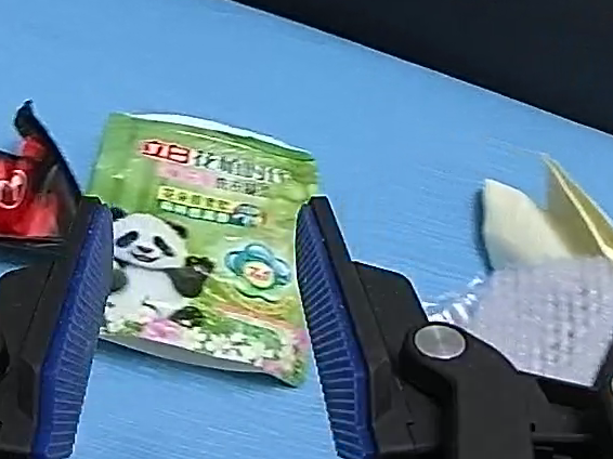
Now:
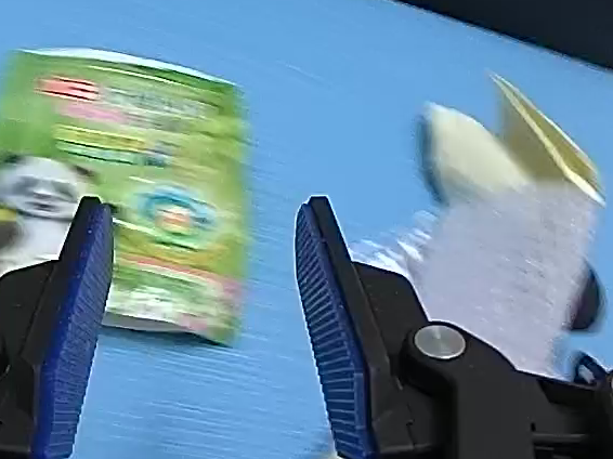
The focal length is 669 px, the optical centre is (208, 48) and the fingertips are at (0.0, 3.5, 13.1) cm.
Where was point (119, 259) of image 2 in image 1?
[207, 306]
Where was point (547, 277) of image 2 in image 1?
[578, 338]
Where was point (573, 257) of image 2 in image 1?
[603, 322]
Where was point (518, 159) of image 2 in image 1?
[560, 233]
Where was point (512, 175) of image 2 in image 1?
[554, 247]
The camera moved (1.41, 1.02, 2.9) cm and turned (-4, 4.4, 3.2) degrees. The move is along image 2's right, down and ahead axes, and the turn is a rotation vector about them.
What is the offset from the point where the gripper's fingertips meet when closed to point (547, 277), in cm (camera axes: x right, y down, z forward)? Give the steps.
In image 1: (578, 338)
Lens distortion: too large to triangulate
Depth by eye ≈ 18.5 cm
Right of the camera ≈ 10.9 cm
Down from the camera ≈ 7.3 cm
Offset = (right, down, depth) - fingertips = (10.9, 7.3, 18.5) - (0.0, 3.5, 13.1) = (10.9, 3.8, 5.4) cm
Between the fingers? no
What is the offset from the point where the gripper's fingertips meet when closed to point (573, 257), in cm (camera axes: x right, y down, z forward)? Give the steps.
In image 1: (603, 322)
Lens distortion: too large to triangulate
Depth by eye ≈ 19.1 cm
Right of the camera ≈ 12.2 cm
Down from the camera ≈ 7.0 cm
Offset = (right, down, depth) - fingertips = (12.2, 7.0, 19.1) - (0.0, 3.5, 13.1) = (12.2, 3.5, 6.0) cm
Between the fingers? no
